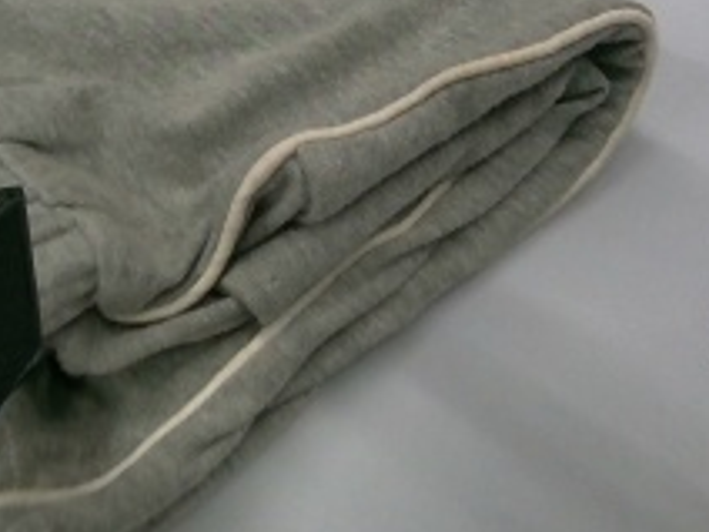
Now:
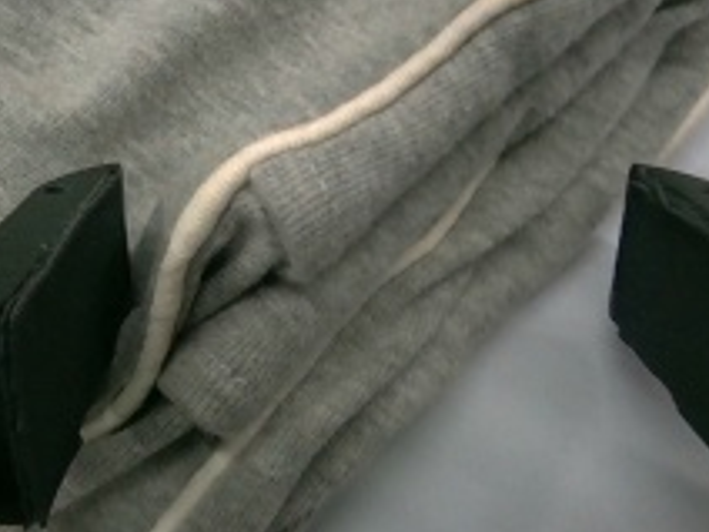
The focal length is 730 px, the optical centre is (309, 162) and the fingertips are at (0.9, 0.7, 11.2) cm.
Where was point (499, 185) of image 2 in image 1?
[451, 199]
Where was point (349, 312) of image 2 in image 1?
[345, 261]
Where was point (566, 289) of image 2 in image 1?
[493, 277]
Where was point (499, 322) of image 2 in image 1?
[445, 290]
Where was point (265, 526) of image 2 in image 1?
[279, 388]
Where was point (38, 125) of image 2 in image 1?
[164, 130]
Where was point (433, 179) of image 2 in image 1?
[403, 176]
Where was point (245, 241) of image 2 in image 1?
[285, 192]
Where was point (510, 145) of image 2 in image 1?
[458, 172]
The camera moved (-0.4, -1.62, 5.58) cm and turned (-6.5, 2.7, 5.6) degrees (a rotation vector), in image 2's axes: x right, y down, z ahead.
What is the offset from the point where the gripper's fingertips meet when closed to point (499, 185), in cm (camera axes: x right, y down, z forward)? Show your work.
Match in image 1: (451, 199)
Lens distortion: small
With the camera's turn undone = (451, 199) rotated by (6.5, -2.7, -5.6) degrees = (415, 104)
Shift in x = 415 - 499 = -84 px
Pixels from centre = 415 - 309 = 106 px
Depth = (focal length * move right - pixels from centre * move ahead) / shift = (730 * (-0.4) - 106 * 5.58) / (-84) = (-292 - 591.48) / (-84) = -883.48 / (-84) = 10.5 cm
Right of the camera = (x - centre x) * depth / focal length = (499 - 309) * 10.5 / 730 = 2.7 cm
Down from the camera = (y - centre y) * depth / focal length = (185 - 162) * 10.5 / 730 = 0.3 cm
Offset = (right, down, depth) - fingertips = (2.7, 0.3, 10.5) - (0.9, 0.7, 11.2) = (1.8, -0.4, -0.7) cm
Between the fingers? yes
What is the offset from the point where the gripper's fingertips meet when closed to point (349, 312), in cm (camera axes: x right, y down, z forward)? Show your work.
Match in image 1: (345, 261)
Lens distortion: small
With the camera's turn undone = (345, 261) rotated by (6.5, -2.7, -5.6) degrees = (316, 175)
Shift in y = 175 - 312 = -137 px
Pixels from centre = 175 - 162 = 13 px
Depth = (focal length * move down - pixels from centre * move ahead) / shift = (730 * (-1.62) - 13 * 5.58) / (-137) = (-1182.6 - 72.54) / (-137) = -1255.14 / (-137) = 9.2 cm
Right of the camera = (x - centre x) * depth / focal length = (349 - 309) * 9.2 / 730 = 0.5 cm
Down from the camera = (y - centre y) * depth / focal length = (312 - 162) * 9.2 / 730 = 1.9 cm
Offset = (right, down, depth) - fingertips = (0.5, 1.9, 9.2) - (0.9, 0.7, 11.2) = (-0.4, 1.2, -2.0) cm
Between the fingers? yes
